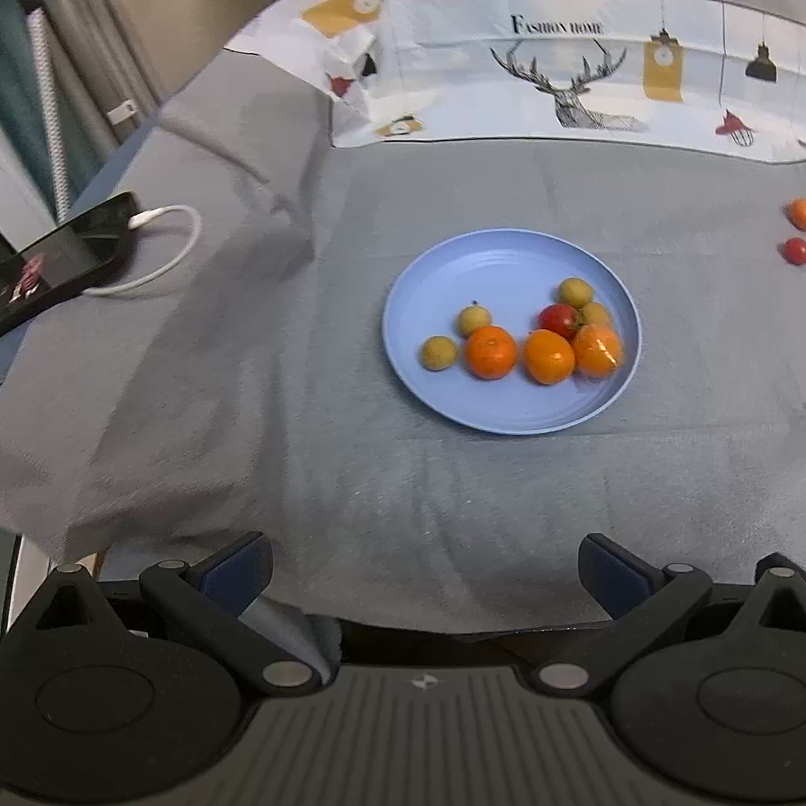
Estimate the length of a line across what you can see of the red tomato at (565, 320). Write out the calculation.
Real span ≈ 3.0 cm
Opposite edges: (542, 310), (578, 327)
Span in pixels = √((578 − 542)² + (327 − 310)²) = 40 px
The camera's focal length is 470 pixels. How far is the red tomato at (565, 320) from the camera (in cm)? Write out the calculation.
Distance = focal length × real span ÷ span in pixels = 470 × 3.0 ÷ 40 = 35.2 cm
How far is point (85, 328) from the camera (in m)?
0.221
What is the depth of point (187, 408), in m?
0.257
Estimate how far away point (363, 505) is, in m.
0.316
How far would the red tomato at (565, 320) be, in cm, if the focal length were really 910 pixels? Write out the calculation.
Distance = focal length × real span ÷ span in pixels = 910 × 3.0 ÷ 40 = 68.2 cm
